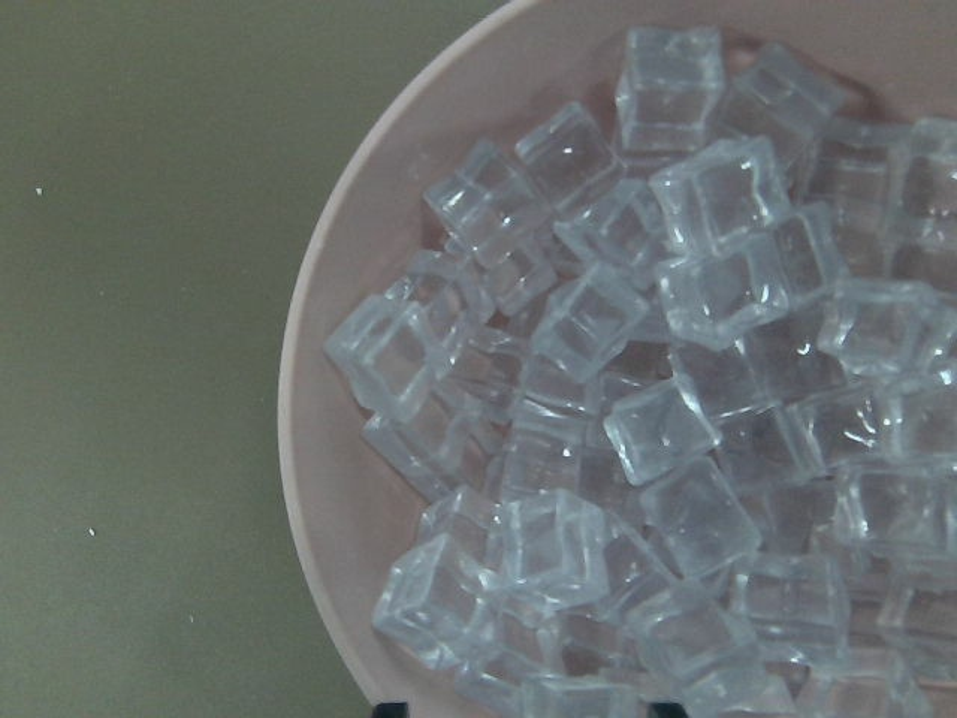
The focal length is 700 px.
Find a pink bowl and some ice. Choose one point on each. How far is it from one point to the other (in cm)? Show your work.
Pink bowl: at (536, 56), depth ≈ 16.6 cm
Ice: at (655, 430), depth ≈ 18.3 cm
Gap across the image ≈ 9.6 cm
Depth gap = 18.3 − 16.6 = 1.7 cm
Straight-line distance = √(gap across the image² + depth gap²) = √(9.6² + 1.7²) = 9.7 cm
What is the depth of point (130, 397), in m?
0.296
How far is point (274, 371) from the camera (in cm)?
27.7
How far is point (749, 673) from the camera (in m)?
0.168
